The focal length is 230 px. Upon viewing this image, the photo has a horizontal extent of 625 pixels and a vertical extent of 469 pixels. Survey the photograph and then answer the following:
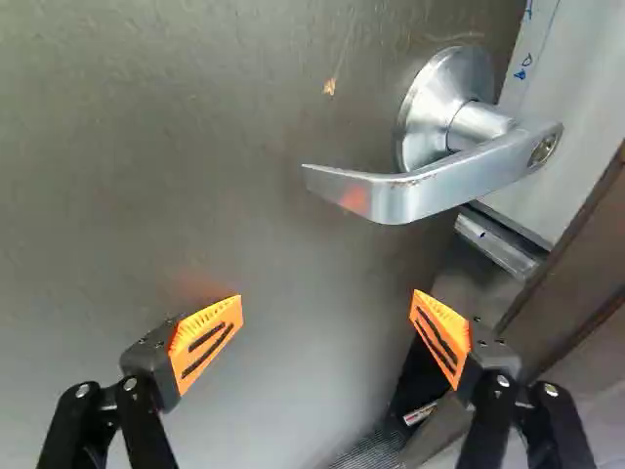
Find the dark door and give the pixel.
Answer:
(147,176)

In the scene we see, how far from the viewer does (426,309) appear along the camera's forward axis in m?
0.158

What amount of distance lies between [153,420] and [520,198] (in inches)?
26.49

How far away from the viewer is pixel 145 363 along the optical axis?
0.336ft

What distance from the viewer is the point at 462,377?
11.8 cm

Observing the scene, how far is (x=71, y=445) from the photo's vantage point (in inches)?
2.98

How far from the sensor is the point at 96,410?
92mm

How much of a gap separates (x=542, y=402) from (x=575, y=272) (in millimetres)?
133

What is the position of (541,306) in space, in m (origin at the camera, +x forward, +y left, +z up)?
(0.199, -0.193, -0.055)

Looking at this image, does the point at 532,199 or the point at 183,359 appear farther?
the point at 532,199

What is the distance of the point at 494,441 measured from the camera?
80 millimetres

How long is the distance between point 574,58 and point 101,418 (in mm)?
680

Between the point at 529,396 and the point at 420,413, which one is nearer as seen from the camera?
the point at 529,396

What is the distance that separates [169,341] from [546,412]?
0.173 m

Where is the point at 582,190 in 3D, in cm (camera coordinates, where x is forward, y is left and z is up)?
(40.7, -47.3, 9.6)

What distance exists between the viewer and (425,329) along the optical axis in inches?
6.30

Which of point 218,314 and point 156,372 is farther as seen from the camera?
point 218,314

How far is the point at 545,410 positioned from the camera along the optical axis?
9.1 cm

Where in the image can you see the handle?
(459, 187)
